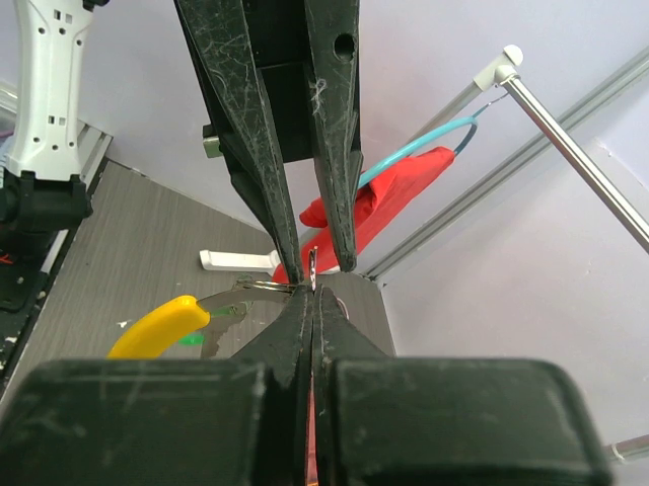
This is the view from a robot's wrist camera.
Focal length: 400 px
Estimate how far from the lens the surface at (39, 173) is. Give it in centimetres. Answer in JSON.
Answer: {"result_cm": 43.2}
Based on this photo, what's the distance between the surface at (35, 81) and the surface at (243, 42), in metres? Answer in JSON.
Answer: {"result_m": 0.391}
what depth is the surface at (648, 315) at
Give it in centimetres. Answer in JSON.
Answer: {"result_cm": 60.6}
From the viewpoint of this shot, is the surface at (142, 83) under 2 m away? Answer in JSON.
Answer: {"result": true}
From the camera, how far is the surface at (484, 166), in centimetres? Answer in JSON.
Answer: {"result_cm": 89.5}
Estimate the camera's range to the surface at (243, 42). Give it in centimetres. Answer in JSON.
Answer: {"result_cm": 13.6}
